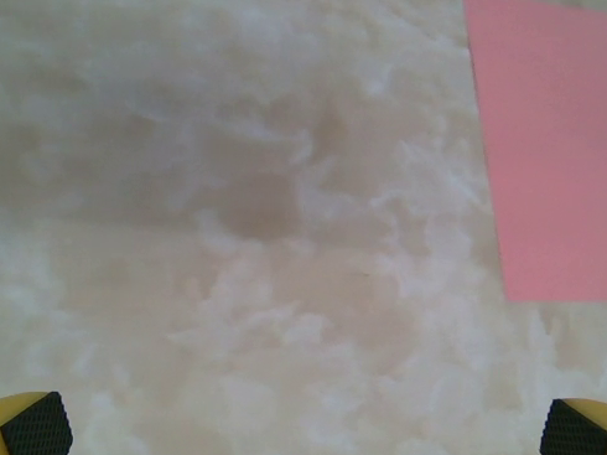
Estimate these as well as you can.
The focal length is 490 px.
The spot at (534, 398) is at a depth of 0.241 m.
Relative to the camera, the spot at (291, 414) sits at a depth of 0.209 m.
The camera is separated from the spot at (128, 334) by 0.202 m.
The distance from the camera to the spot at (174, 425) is 0.196 m.
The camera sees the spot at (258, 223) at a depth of 0.230 m.
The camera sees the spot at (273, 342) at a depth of 0.216 m.
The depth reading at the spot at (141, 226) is 0.216 m.
